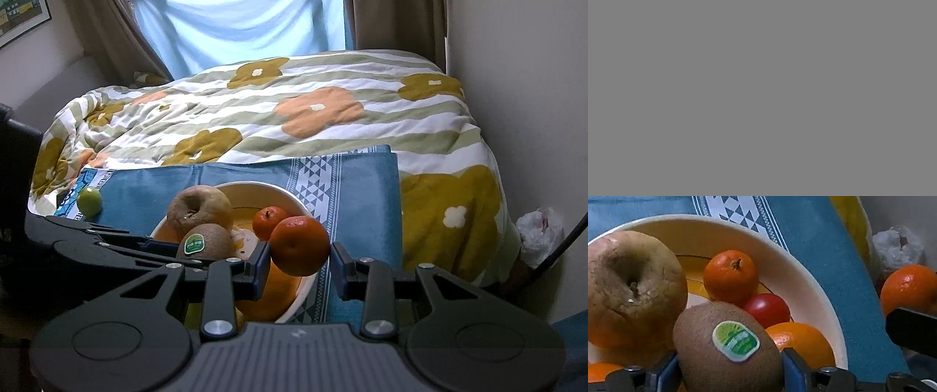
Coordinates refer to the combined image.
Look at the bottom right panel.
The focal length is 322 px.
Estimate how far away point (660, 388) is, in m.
0.108
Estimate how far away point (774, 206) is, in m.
0.309
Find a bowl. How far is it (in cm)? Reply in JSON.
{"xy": [817, 295], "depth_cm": 22.6}
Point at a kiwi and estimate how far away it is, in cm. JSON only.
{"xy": [727, 364], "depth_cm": 12.8}
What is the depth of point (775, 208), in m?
0.308
